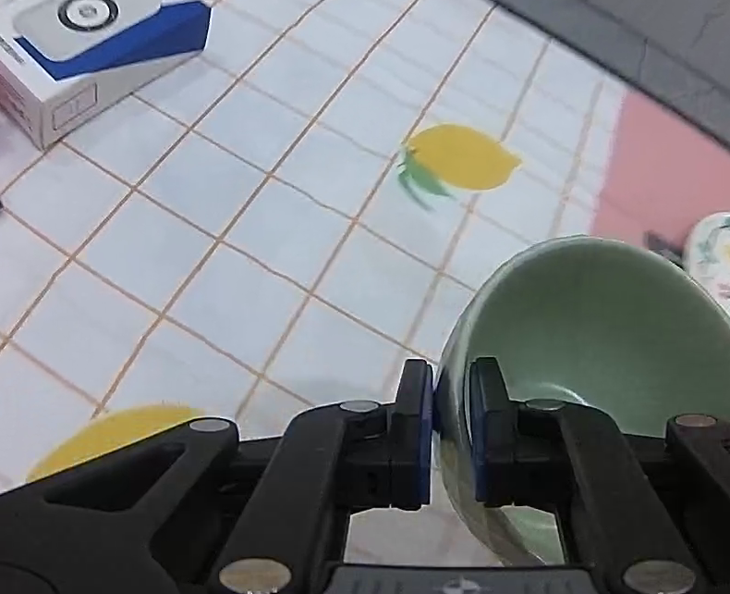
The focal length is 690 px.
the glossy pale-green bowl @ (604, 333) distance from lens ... 18.8 cm.
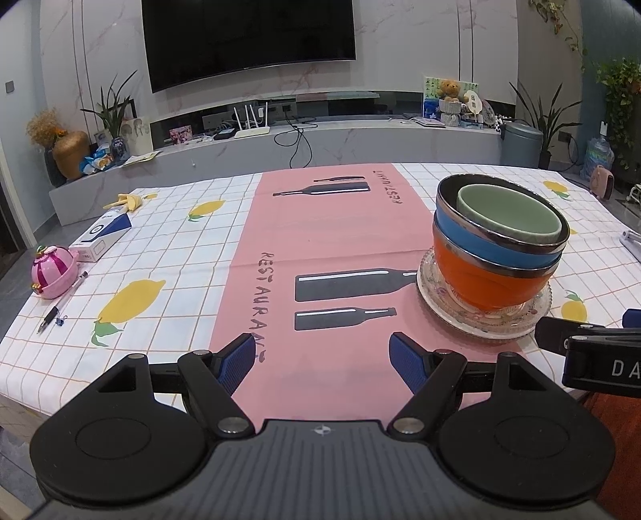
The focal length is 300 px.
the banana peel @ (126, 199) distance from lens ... 54.4 cm.
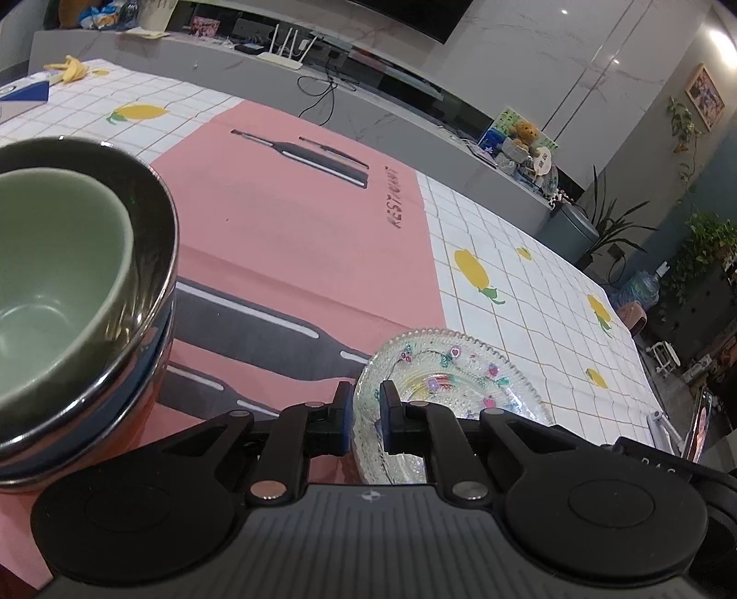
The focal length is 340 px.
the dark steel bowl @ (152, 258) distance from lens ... 7.9 cm.
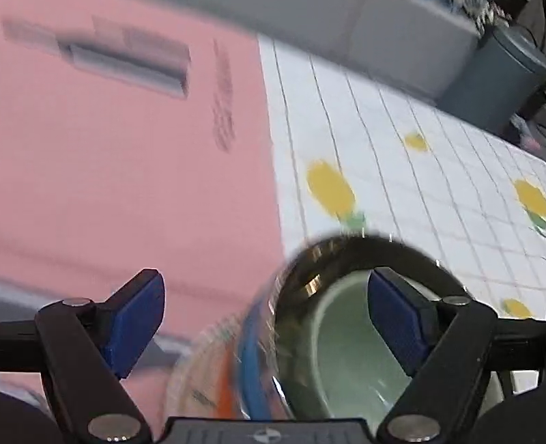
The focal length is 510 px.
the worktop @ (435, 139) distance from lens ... 58.9 cm.
